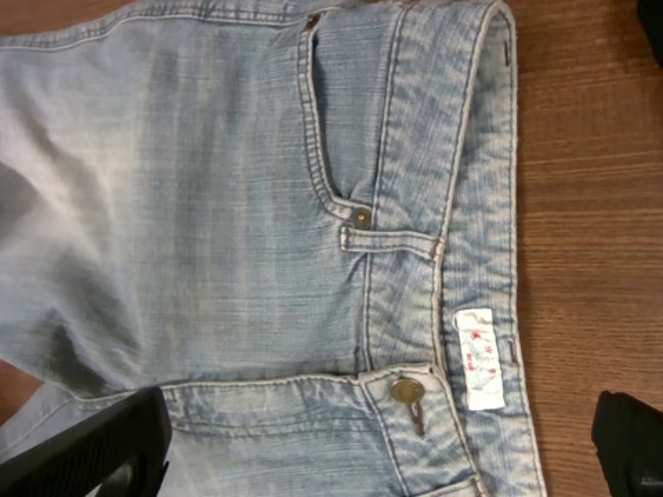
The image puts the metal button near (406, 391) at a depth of 231mm.
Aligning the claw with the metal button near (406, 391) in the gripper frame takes 8mm right and 92mm down.
